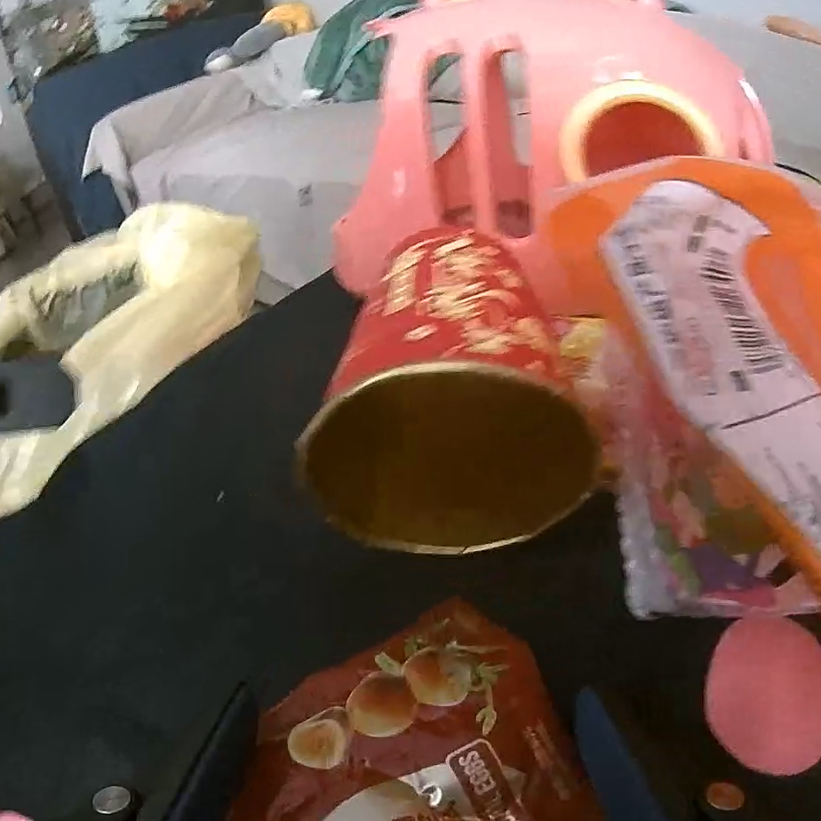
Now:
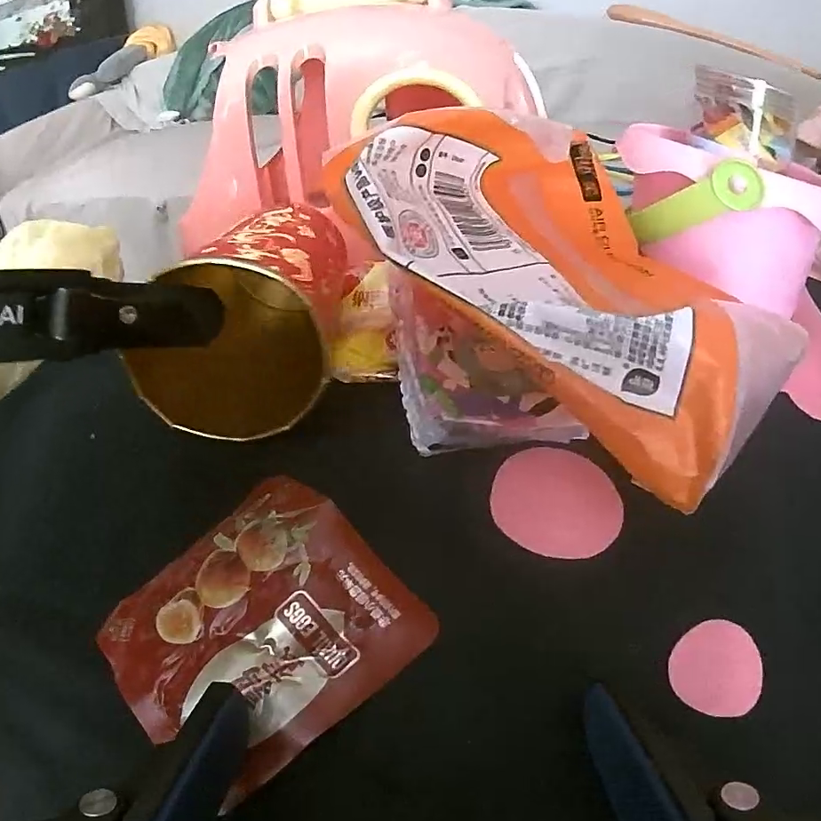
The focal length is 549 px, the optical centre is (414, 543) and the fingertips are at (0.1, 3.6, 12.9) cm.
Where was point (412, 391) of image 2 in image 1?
[640, 537]
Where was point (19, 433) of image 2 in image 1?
[132, 474]
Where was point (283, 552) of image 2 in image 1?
[464, 690]
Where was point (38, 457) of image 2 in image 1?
[154, 513]
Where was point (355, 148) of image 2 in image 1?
[608, 199]
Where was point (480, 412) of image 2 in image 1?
[719, 586]
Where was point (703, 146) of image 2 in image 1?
out of view
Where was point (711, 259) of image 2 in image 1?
out of view
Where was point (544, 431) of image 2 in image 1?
[779, 610]
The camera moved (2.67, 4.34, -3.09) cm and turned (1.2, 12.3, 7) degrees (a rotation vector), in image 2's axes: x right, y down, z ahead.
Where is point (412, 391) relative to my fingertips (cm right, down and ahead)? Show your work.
Match in image 1: (640, 537)
Lens distortion: small
With the camera's turn undone = (640, 537) rotated by (-1.2, -12.3, -7) degrees = (510, 530)
Shift in y = 530 - 391 = 139 px
Pixels from centre = 530 - 543 = -13 px
Depth = (focal length · move down - pixels from centre · move ahead) / shift = (549 · 4.34 - (-13) · (-3.09)) / 139 = (2382.66 - 40.17) / 139 = 2342.49 / 139 = 16.9 cm
Right of the camera ≈ -0.1 cm
Down from the camera ≈ -4.8 cm
Offset = (right, down, depth) - fingertips = (-0.1, -4.8, 16.9) - (0.1, 3.6, 12.9) = (-0.2, -8.4, 4.0) cm
Would the fingertips close on that exact spot? no
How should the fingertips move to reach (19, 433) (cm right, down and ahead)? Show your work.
Match in image 1: (132, 474)
Lens distortion: too large to triangulate
Depth ≈ 20.3 cm
Right of the camera ≈ -18.4 cm
Down from the camera ≈ -5.2 cm
Offset = (right, down, depth) - fingertips = (-18.4, -5.2, 20.3) - (0.1, 3.6, 12.9) = (-18.5, -8.8, 7.4) cm
Would the fingertips close on that exact spot? no
